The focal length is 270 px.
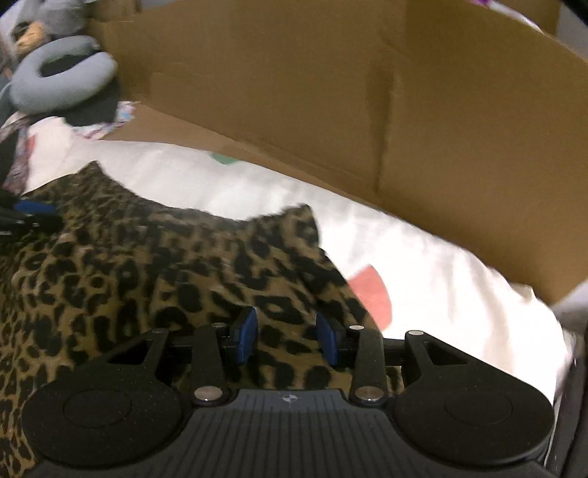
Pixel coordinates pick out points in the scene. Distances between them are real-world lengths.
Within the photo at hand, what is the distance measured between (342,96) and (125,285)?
0.718ft

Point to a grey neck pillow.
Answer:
(59,77)

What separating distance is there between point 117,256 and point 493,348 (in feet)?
0.881

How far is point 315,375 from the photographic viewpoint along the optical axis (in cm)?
13.3

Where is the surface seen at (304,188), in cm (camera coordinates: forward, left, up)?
(25.0, -1.2, 5.8)

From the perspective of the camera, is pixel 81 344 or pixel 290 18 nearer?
pixel 81 344

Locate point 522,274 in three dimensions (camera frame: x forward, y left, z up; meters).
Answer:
(0.173, -0.200, -0.020)

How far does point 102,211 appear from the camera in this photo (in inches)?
7.94

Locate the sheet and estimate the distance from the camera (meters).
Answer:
(441,288), 0.176 meters

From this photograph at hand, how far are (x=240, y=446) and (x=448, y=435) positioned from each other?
0.134ft

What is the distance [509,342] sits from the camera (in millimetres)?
132

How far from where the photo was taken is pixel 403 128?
0.588ft

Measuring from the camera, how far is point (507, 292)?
158 millimetres

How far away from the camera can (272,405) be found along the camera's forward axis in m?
0.053

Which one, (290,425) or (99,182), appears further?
(99,182)

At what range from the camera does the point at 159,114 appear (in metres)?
0.417

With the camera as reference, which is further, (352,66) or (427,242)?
(427,242)

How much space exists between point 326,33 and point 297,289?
0.645ft

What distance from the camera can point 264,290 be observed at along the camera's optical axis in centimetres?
16.7
